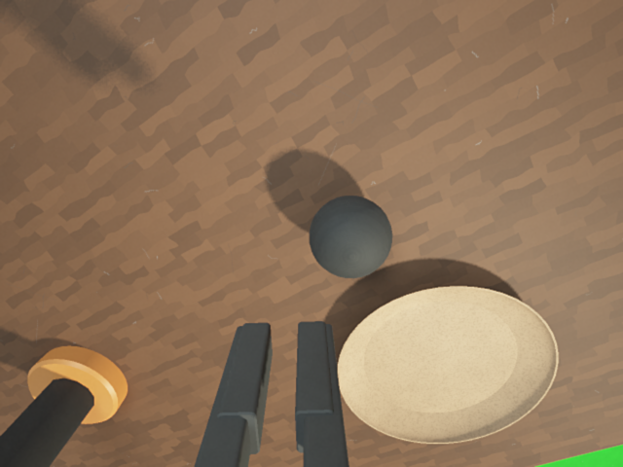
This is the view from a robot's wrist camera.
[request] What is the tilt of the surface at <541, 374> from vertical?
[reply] 54 deg
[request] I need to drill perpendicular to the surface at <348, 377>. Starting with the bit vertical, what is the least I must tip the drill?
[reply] 33 deg
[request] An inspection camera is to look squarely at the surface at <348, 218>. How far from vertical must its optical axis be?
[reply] 50 deg
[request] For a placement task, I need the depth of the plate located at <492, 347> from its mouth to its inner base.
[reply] 0.6 inches
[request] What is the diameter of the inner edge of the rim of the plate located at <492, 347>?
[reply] 7.1 inches
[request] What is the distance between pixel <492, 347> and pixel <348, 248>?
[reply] 7.3 inches
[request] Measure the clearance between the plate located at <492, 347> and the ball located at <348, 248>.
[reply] 1.6 inches
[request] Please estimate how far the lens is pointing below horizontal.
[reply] 65 deg
